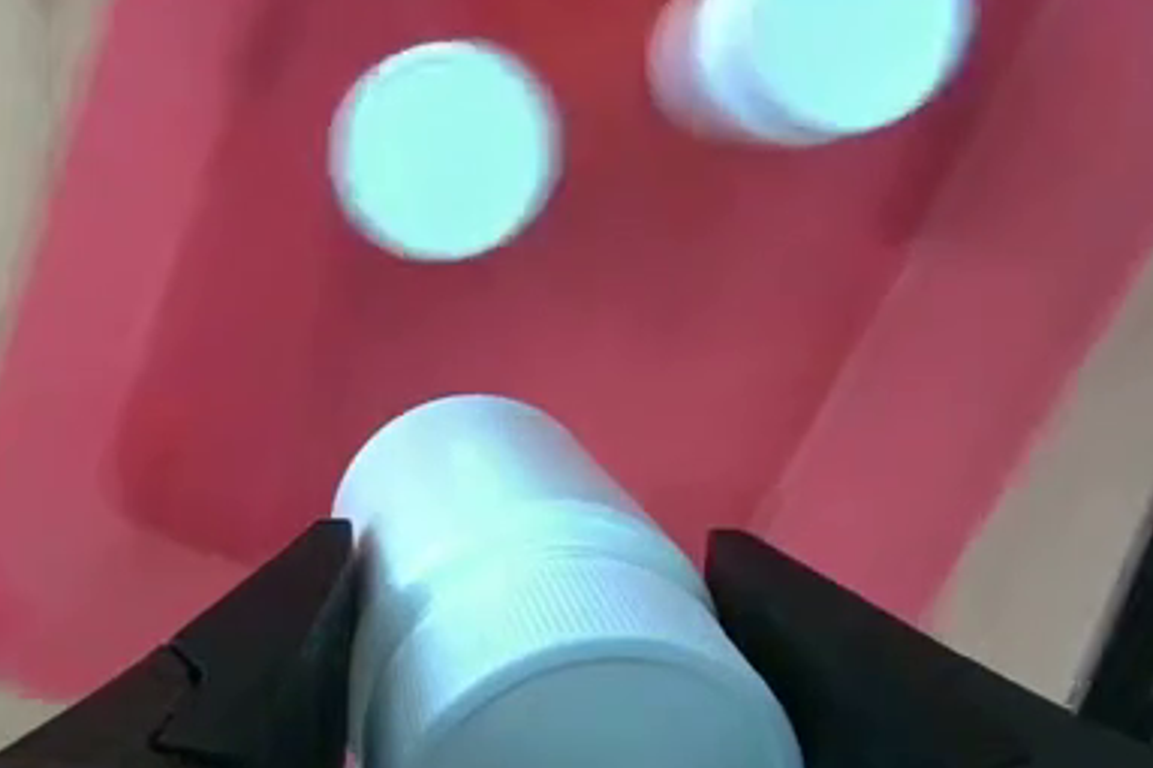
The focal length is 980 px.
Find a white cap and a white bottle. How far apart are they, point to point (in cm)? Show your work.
White cap: at (447, 115), depth ≈ 16.2 cm
White bottle: at (808, 40), depth ≈ 15.8 cm
Offset across the image ≈ 6.0 cm
Depth offset = 16.2 − 15.8 = 0.4 cm
Distance = √(offset across the image² + depth offset²) = √(6.0² + 0.4²) = 6.0 cm
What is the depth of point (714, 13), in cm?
17.3
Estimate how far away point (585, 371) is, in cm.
24.8
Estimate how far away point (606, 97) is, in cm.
23.0
